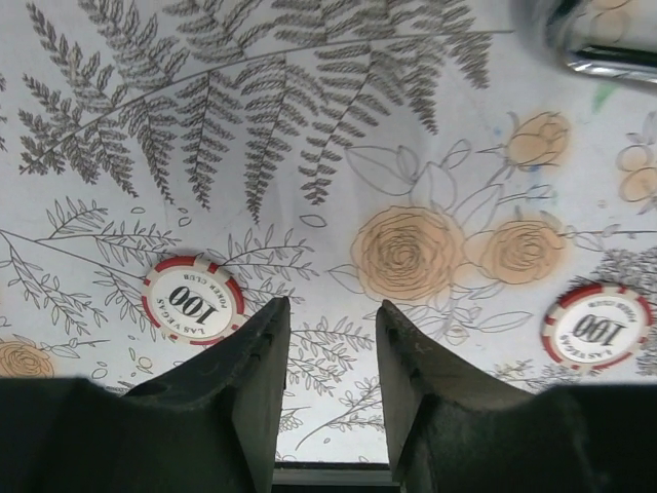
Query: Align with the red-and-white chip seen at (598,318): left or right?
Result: Right.
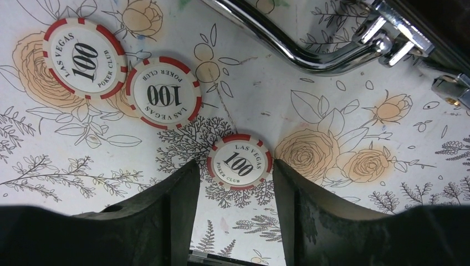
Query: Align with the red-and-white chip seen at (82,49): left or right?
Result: Left.
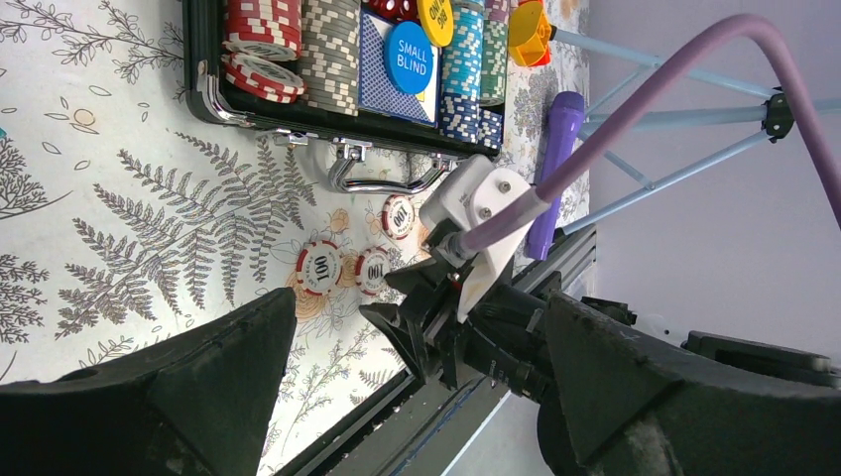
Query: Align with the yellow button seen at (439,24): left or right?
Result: Right.
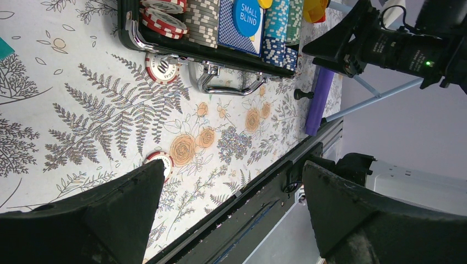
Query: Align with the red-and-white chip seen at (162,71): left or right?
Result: Left.
